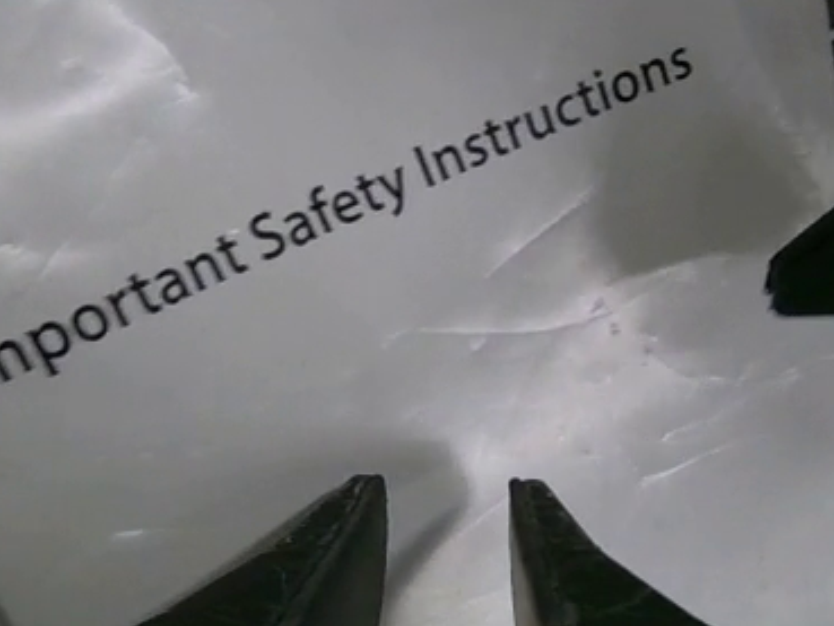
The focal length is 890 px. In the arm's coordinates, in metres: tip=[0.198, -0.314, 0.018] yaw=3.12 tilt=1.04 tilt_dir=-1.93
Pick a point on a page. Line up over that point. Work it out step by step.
Page: at (423, 251)
Spot straight below the gripper: (409, 492)
Offset right in the picture ~ 0.003 m
Offset up in the picture ~ 0.044 m
Picture right, in the arm's axes = (cos(yaw), sin(yaw)) = (cos(3.12), sin(3.12)) = (-1.000, 0.022)
Picture up, in the arm's axes = (-sin(yaw), cos(yaw)) = (-0.022, -1.000)
Move = offset right * picture right + offset up * picture up = 0.003 * (-1.000, 0.022) + 0.044 * (-0.022, -1.000) = (-0.004, -0.044) m
Target = tip + move = (0.198, -0.314) + (-0.004, -0.044) = (0.194, -0.358) m
Length of the move = sqrt((-0.004)**2 + (-0.044)**2) = 0.044 m
Lined up before the move (within 0.02 m)? 0.044 >= 0.02, so no
